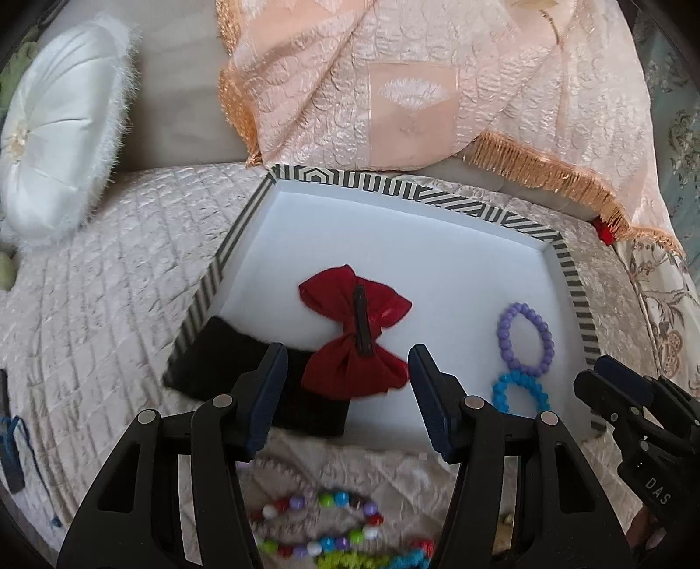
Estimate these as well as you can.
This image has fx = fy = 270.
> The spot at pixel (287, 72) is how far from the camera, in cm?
Approx. 21.9 centimeters.
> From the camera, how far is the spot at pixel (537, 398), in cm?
Approx. 16.5 centimeters.
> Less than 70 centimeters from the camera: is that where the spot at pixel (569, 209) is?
Yes.
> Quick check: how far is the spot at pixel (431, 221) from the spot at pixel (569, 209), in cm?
Approx. 32.8 centimeters.
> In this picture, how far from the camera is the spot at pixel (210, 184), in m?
Approx. 0.297 meters.
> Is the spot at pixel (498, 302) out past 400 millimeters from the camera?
No.
